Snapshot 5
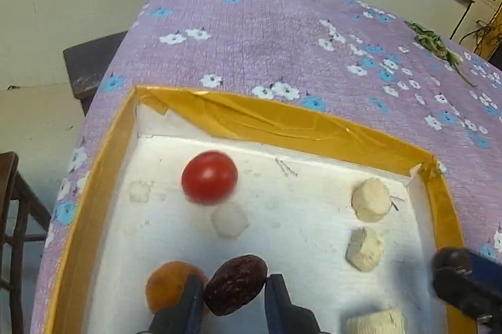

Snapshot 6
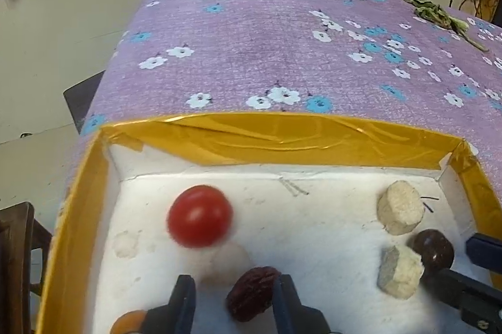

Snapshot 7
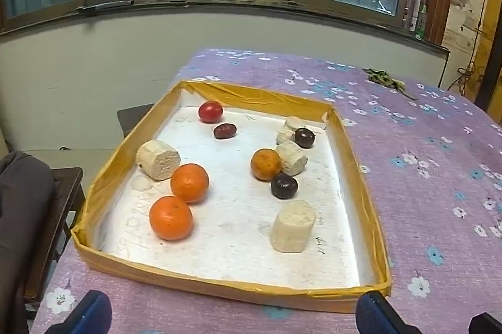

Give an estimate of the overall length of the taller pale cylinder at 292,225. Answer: 45 millimetres
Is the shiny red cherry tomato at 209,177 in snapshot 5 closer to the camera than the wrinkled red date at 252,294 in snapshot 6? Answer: nope
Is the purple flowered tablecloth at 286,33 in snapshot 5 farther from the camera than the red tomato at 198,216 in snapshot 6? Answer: yep
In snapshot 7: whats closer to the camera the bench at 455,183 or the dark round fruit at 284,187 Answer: the dark round fruit
